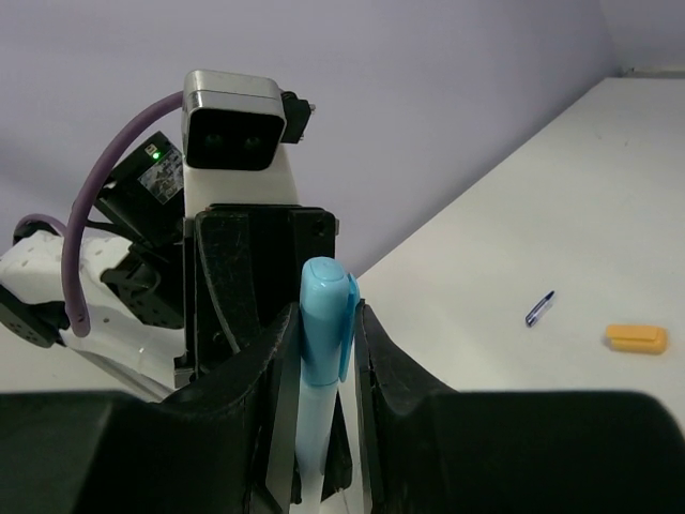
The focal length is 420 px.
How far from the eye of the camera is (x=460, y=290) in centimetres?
54.5

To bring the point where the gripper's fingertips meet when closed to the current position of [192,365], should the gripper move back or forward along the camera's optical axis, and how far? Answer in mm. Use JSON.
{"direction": "forward", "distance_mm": 62}

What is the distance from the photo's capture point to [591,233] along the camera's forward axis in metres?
0.474

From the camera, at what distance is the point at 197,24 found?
579 mm

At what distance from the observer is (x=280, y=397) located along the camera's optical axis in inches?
2.87

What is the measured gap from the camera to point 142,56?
58.2cm

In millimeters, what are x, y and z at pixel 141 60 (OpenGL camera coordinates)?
(-283, 278, -583)

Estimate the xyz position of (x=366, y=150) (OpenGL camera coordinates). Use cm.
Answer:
(3.7, 18.6, -71.8)

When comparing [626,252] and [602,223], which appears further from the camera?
[602,223]

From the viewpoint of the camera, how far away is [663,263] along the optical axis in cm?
39.7

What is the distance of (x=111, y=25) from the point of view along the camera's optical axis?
21.92 inches

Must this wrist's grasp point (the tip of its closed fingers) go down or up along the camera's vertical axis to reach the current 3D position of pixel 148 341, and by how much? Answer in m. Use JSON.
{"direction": "down", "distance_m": 0.069}

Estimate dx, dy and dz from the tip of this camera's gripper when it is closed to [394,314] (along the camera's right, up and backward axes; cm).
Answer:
(7.5, -5.7, -44.8)

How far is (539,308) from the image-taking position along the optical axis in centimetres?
45.1

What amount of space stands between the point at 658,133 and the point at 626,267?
0.216 meters

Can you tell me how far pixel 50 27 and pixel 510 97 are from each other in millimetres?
694

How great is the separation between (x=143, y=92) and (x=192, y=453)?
2.233ft

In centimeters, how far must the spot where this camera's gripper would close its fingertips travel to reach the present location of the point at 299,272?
4.7

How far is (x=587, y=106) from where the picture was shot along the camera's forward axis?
64.0cm

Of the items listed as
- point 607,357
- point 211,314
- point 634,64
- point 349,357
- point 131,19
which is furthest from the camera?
point 634,64

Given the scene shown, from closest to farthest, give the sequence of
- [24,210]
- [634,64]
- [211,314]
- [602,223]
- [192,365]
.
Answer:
[211,314] < [192,365] < [602,223] < [24,210] < [634,64]

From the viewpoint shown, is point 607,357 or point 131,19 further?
point 131,19

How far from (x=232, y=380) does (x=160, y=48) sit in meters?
0.642

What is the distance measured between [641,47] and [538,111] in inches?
6.82

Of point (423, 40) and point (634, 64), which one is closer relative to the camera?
point (423, 40)

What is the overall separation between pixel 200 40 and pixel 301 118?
1.617 ft

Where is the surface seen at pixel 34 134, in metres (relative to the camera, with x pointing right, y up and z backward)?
(-0.439, 0.178, -0.592)
